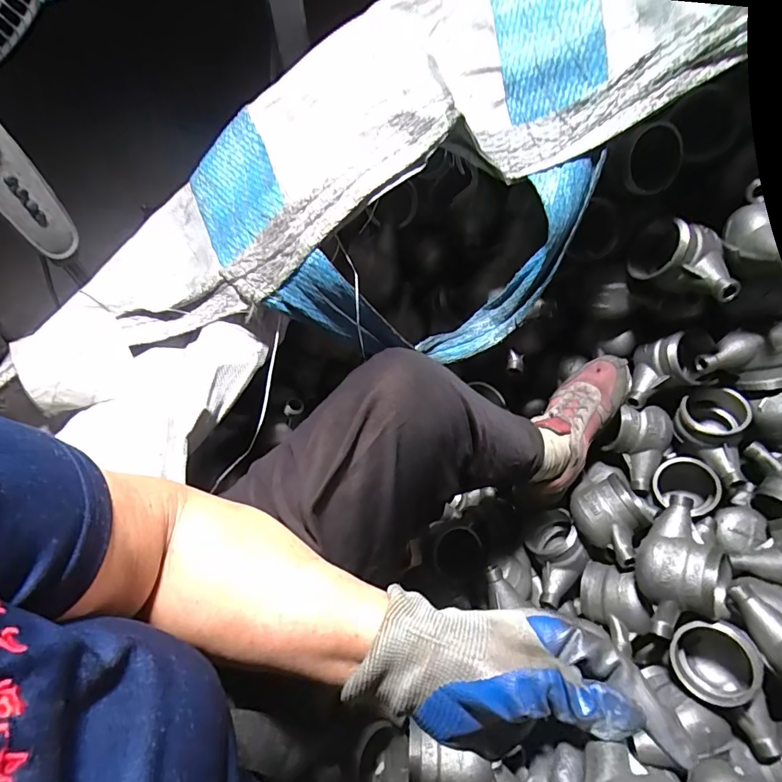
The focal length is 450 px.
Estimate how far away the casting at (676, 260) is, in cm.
54.9
